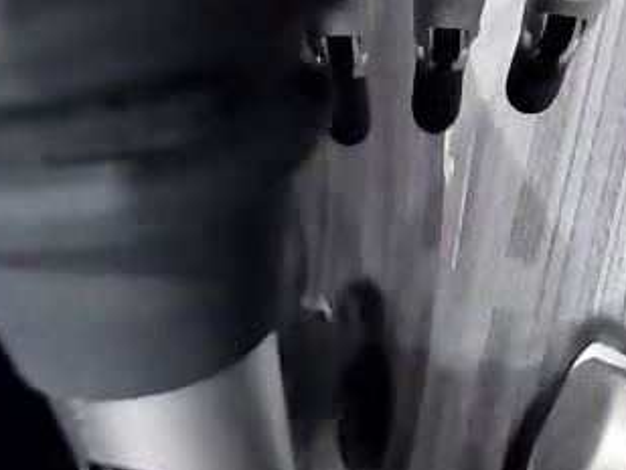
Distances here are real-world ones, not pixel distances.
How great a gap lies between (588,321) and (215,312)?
541 millimetres

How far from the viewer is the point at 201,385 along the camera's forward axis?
70 millimetres

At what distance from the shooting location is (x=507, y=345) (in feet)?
1.848

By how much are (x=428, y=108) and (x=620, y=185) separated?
1.420 ft

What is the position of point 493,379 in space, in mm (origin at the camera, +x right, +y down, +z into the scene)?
(170, 137, 568)

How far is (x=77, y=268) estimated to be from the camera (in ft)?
0.197

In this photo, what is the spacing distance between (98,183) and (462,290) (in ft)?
1.816

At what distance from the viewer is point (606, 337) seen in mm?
528

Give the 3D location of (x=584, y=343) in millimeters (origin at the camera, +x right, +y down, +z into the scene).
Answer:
(247, 100, 535)

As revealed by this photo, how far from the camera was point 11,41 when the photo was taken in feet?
0.156

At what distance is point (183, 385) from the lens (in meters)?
0.069

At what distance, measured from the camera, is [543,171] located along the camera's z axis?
0.553 metres

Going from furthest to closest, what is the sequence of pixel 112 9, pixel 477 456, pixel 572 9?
1. pixel 477 456
2. pixel 572 9
3. pixel 112 9

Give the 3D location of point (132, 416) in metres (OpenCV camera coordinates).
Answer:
(-0.019, 0.019, 0.070)

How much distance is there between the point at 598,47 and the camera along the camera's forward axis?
534 millimetres

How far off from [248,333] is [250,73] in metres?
0.028

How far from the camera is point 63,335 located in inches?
2.56

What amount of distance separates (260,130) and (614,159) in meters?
0.550

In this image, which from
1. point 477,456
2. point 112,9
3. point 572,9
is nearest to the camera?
point 112,9

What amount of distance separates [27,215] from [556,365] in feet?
1.839

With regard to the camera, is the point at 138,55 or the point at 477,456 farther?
the point at 477,456

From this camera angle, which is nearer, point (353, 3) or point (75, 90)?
point (75, 90)
